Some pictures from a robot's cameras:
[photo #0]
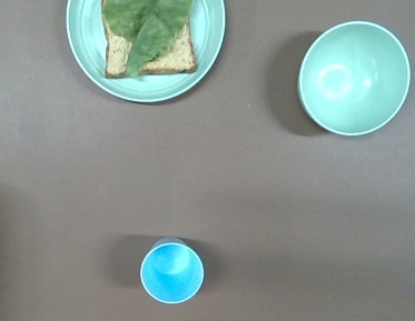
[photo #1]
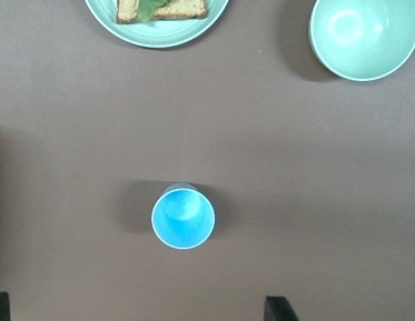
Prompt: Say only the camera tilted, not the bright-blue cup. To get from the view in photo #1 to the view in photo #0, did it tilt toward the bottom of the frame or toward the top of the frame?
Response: toward the top of the frame

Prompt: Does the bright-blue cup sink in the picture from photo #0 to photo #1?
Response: no

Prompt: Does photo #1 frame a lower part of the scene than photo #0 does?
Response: yes

